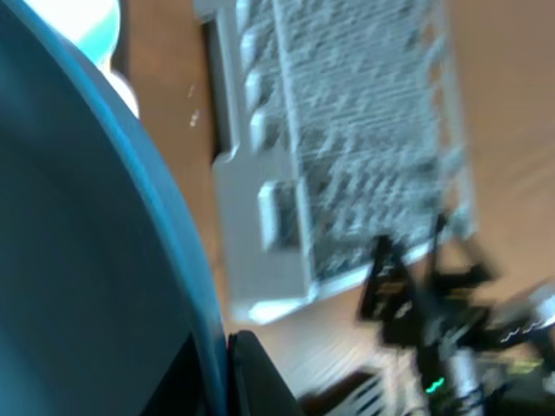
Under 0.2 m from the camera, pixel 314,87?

No

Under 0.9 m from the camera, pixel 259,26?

Yes

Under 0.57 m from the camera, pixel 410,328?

Yes

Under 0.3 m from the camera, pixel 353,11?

No

